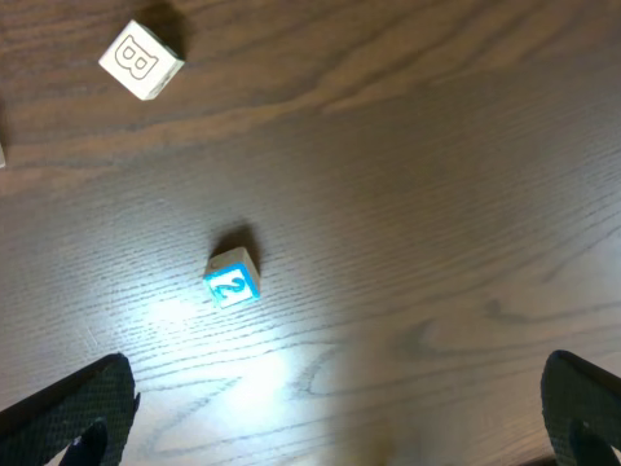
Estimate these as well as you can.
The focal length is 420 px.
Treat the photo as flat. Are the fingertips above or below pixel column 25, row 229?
below
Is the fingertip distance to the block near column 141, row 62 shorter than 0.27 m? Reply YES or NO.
YES
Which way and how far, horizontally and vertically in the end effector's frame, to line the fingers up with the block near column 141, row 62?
left: 0.105 m / up: 0.060 m
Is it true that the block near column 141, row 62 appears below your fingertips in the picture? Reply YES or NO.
NO
